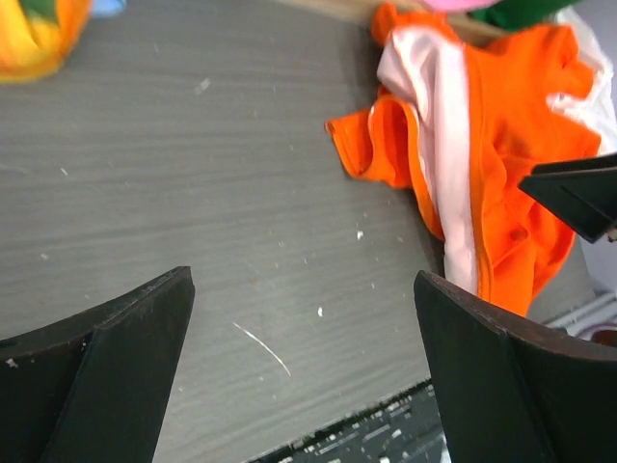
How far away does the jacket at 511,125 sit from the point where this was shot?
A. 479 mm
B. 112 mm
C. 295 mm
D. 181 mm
A.
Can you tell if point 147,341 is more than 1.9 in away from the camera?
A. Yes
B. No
A.
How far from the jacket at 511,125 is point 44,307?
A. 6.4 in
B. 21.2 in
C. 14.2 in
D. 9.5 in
B.
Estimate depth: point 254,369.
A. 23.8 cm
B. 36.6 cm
B.
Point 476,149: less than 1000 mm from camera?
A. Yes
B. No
A.
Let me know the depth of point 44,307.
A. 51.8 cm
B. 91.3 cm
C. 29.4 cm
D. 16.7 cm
C.
